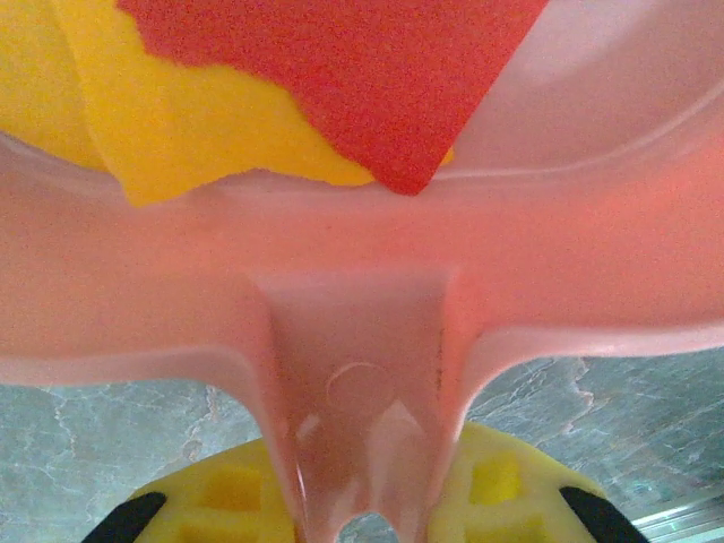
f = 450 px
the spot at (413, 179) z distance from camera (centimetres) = 7
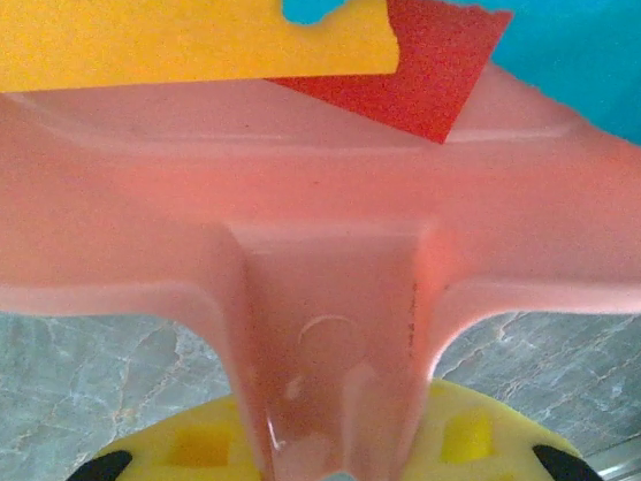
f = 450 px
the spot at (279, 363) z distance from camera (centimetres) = 7
